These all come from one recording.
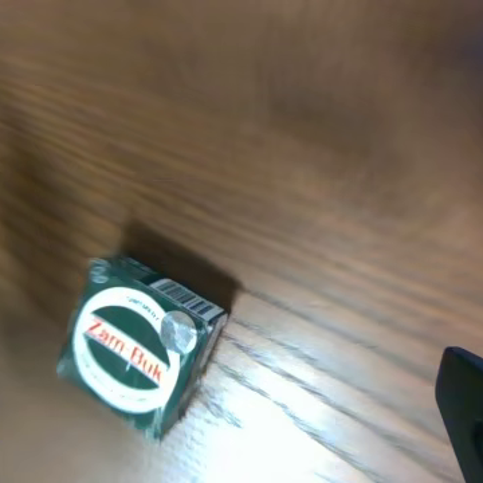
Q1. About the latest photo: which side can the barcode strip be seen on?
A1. left

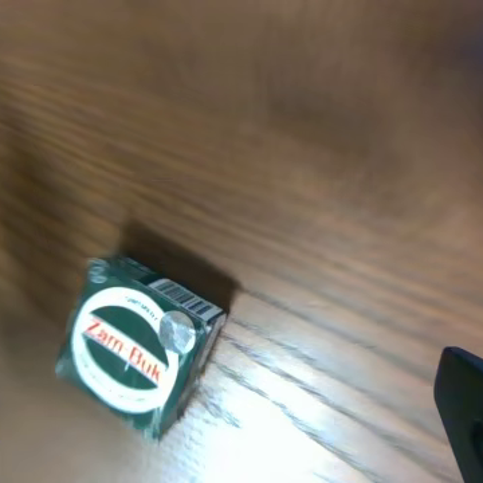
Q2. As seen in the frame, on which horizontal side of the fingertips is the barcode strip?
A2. left

